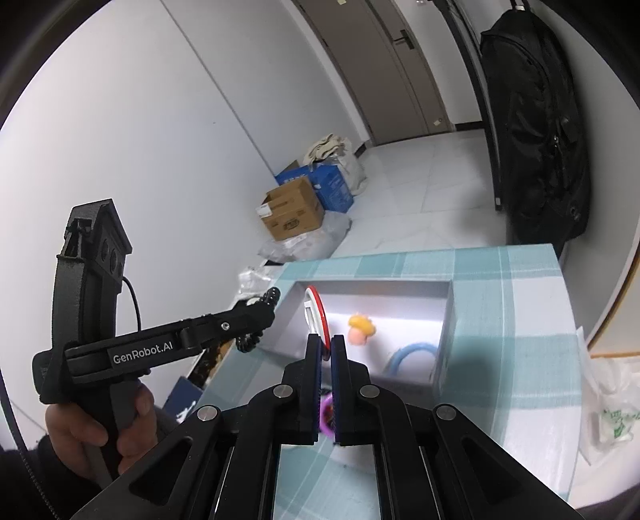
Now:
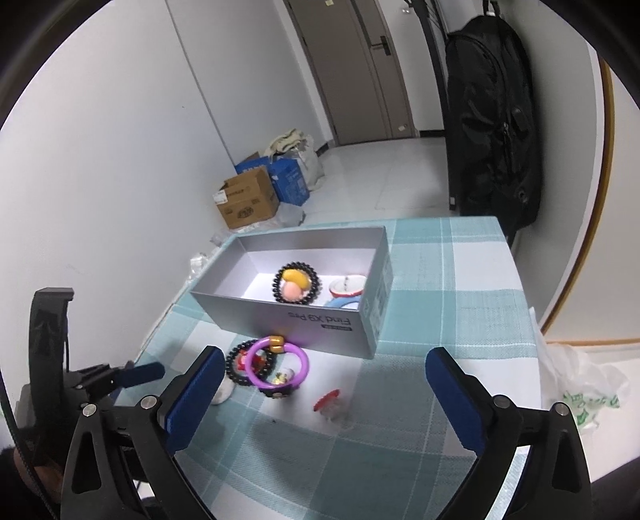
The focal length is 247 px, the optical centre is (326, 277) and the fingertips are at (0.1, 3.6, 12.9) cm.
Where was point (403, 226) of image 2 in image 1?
[462, 259]
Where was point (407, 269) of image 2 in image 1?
[469, 311]
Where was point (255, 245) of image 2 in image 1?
[315, 288]
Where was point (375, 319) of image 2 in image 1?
[442, 376]
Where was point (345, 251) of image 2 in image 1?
[412, 299]
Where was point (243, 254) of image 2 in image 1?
[303, 297]
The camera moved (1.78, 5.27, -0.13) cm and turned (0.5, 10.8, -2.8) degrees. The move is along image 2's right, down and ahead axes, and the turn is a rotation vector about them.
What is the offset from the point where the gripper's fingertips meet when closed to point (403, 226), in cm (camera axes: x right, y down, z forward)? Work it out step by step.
Match in image 1: (462, 259)
Lens distortion: significant, but it mostly cancels in the depth
Without the rotation = (462, 259) rotated by (-0.5, -10.8, 2.8) degrees = (407, 268)
Disparity in y = 268 - 226 = 42 px
Pixels from centre = 268 - 277 = -9 px
Depth = (focal length * move down - pixels from centre * move ahead) / disparity = (247 * 5.27 - (-9) * (-0.13)) / 42 = (1301.69 - 1.17) / 42 = 1300.52 / 42 = 31.0 cm
Right of the camera: about 10.2 cm
Down from the camera: about -6.7 cm
From the fingertips = (right, down, depth) - fingertips = (10.2, -6.7, 31.0) - (0.1, 3.6, 12.9) = (10.1, -10.3, 18.1) cm
If I closed now, would that point be between the fingertips? no
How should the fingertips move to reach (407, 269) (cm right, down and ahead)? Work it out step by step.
Match in image 1: (469, 311)
Lens distortion: too large to triangulate
Depth by eye: about 25.2 cm
Right of the camera: about 8.6 cm
Down from the camera: about -0.9 cm
From the fingertips = (right, down, depth) - fingertips = (8.6, -0.9, 25.2) - (0.1, 3.6, 12.9) = (8.5, -4.5, 12.3) cm
If I closed now, would that point be between the fingertips? no
